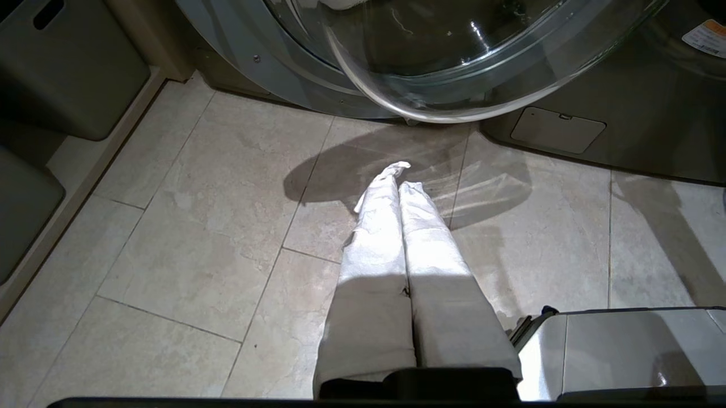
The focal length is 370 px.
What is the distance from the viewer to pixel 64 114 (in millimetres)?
823

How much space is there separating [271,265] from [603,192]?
0.781 metres

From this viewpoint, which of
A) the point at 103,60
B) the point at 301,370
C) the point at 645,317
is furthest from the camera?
the point at 103,60

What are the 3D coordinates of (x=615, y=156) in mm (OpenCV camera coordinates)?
(572, -116, 826)

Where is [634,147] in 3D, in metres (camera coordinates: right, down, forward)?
(0.590, -0.129, 0.791)

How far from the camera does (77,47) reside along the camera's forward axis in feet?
2.590

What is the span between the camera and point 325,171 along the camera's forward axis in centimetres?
91.0

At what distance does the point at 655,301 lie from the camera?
0.746 m

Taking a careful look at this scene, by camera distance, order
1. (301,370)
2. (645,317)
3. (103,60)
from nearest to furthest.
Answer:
(645,317) < (301,370) < (103,60)

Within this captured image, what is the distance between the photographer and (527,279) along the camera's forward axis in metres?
0.778

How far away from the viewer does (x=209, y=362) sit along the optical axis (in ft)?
2.412

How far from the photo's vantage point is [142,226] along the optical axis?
865 mm

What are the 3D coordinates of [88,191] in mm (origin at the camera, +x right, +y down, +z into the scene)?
(-663, -39, 894)

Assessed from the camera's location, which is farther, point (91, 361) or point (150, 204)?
point (150, 204)

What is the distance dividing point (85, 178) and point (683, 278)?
1351mm

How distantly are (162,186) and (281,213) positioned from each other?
313 millimetres

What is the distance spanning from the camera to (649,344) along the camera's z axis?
0.471m

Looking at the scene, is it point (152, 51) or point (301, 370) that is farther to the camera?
point (152, 51)

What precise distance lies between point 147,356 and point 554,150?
3.280 feet

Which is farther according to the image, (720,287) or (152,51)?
(152,51)

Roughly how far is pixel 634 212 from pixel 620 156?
13.2 centimetres

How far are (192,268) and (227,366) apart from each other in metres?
0.228

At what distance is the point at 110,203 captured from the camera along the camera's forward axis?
35.20 inches
